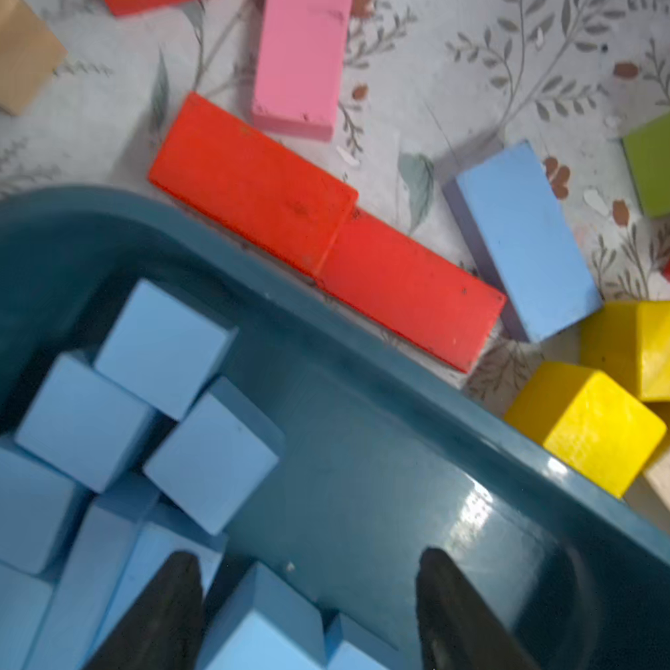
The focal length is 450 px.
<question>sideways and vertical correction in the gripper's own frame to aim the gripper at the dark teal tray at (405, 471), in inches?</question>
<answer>1.2 in right and 1.1 in down.</answer>
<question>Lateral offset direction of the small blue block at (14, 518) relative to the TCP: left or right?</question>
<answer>Left.</answer>
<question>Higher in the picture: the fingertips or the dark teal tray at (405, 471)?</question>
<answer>The dark teal tray at (405, 471).</answer>
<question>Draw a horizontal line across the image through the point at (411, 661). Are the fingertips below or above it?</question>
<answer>Above.</answer>
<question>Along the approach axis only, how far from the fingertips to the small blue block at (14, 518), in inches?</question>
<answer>~1.0 in.</answer>
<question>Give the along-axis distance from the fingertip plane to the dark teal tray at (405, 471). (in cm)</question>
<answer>~5.6 cm.</answer>
